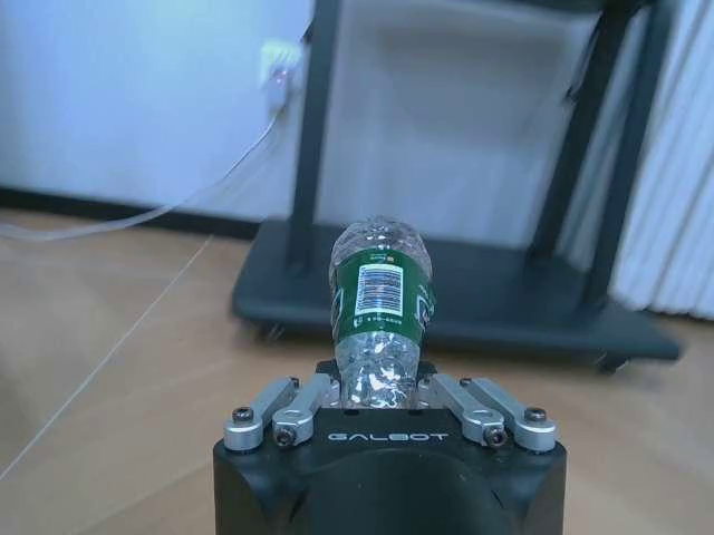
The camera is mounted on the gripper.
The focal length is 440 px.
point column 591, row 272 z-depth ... 75.4 centimeters
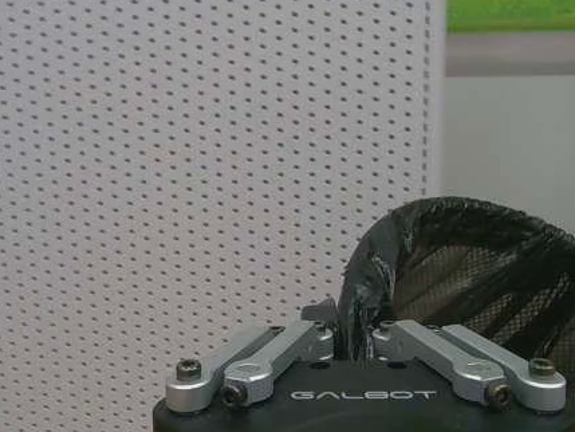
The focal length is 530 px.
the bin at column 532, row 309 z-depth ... 27.8 centimeters
